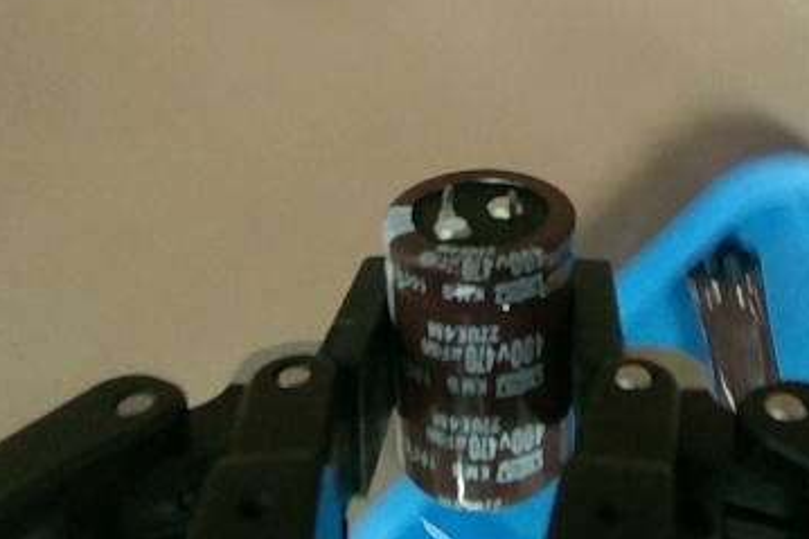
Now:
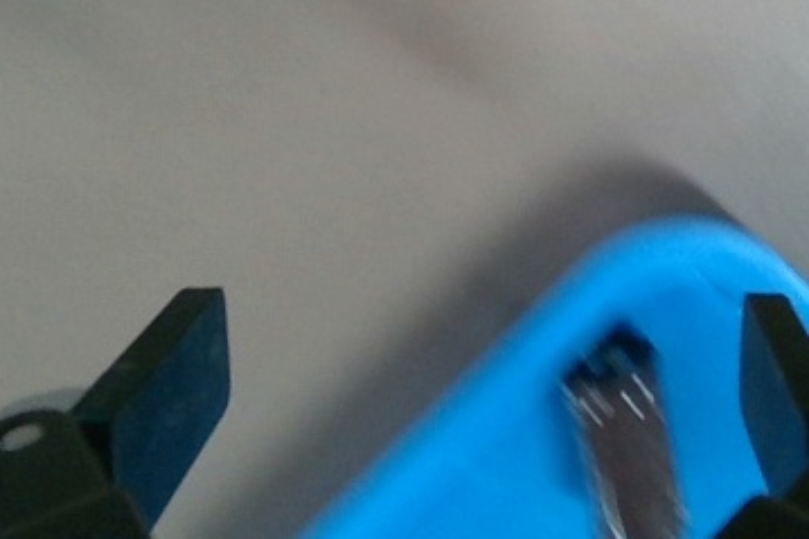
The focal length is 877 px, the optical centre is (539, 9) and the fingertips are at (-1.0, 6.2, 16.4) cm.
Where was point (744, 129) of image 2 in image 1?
out of view
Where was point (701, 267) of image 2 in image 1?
[800, 192]
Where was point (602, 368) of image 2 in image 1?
[716, 269]
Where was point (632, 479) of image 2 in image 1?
[737, 350]
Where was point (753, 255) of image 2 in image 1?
out of view
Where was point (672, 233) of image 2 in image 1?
[779, 168]
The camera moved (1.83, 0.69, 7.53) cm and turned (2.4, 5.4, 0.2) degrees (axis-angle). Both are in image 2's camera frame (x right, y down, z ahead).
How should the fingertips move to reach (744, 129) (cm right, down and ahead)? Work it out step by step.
Match in image 1: out of view, so can't triangulate
Estimated depth ≈ 25.9 cm
Right of the camera = (x - centre x) · depth / focal length = (744 - 539) · 25.9 / 877 = 6.1 cm
Down from the camera = (y - centre y) · depth / focal length = (129 - 9) · 25.9 / 877 = 3.5 cm
From the fingertips = (right, down, depth) - fingertips = (6.1, 3.5, 25.9) - (-1.0, 6.2, 16.4) = (7.1, -2.7, 9.5) cm
Would the fingertips close on that exact spot? no
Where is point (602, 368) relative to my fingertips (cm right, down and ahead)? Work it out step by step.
Match in image 1: (716, 269)
Lens distortion: small
Corrected for the turn = (716, 269) rotated by (-2.4, -5.4, -0.2) degrees = (634, 305)
Disparity in y = 305 - 368 = -63 px
Pixels from centre = 305 - 9 = 296 px
Depth = (focal length · move down - pixels from centre · move ahead) / disparity = (877 · 0.69 - 296 · 7.53) / (-63) = (605.13 - 2228.88) / (-63) = -1623.75 / (-63) = 25.8 cm
Right of the camera = (x - centre x) · depth / focal length = (602 - 539) · 25.8 / 877 = 1.9 cm
Down from the camera = (y - centre y) · depth / focal length = (368 - 9) · 25.8 / 877 = 10.6 cm
From the fingertips = (right, down, depth) - fingertips = (1.9, 10.6, 25.8) - (-1.0, 6.2, 16.4) = (2.9, 4.4, 9.4) cm
Would the fingertips close on that exact spot? no
